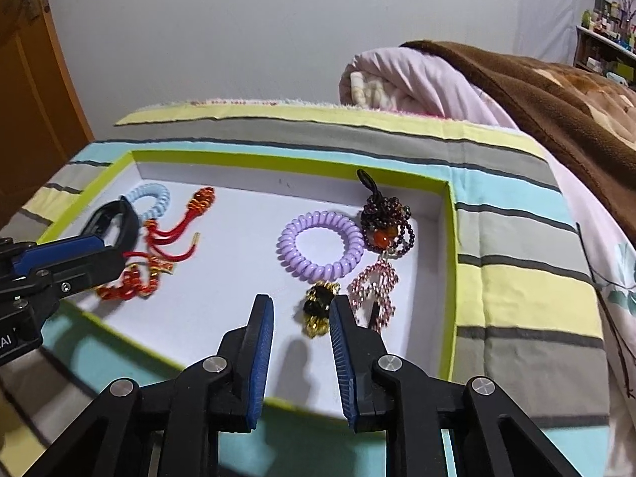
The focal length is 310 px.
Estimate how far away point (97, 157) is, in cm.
33.5
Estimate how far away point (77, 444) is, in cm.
4.2
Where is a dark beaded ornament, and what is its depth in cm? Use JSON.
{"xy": [389, 233], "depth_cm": 18.5}
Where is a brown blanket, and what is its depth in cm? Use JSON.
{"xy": [547, 111], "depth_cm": 36.0}
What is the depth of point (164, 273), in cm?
19.1
